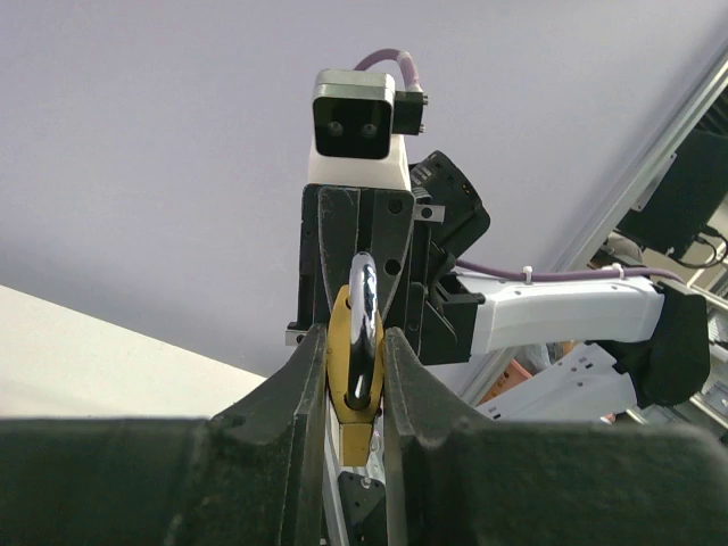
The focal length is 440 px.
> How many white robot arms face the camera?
Just one
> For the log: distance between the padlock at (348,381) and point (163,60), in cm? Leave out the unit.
55.5
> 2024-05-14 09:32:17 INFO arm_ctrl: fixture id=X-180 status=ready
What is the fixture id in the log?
X-180
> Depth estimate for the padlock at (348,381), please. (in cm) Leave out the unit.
11.2
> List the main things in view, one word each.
Gripper, padlock, arm, cable, wall
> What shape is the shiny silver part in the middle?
It is long and narrow with a rounded top.
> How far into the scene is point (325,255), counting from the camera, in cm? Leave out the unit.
21.9
